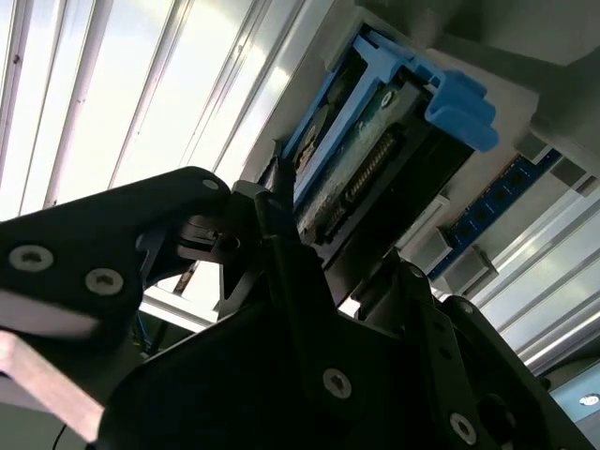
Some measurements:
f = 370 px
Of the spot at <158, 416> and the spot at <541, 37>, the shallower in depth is the spot at <158, 416>.
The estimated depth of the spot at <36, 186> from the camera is 28 centimeters.
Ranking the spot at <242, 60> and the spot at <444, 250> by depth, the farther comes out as the spot at <444, 250>.
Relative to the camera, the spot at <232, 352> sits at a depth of 7 centimeters.
